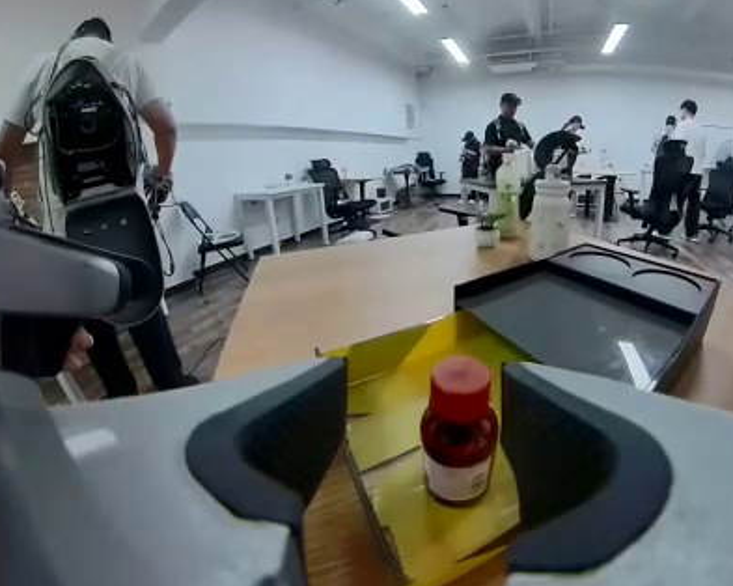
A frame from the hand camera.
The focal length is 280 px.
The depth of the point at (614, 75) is two hundred eighty-seven centimetres.
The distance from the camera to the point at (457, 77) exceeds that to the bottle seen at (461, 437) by four hundred thirty-eight centimetres.
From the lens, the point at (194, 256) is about two hundred seventy centimetres away.
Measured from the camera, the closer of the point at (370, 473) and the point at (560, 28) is the point at (370, 473).
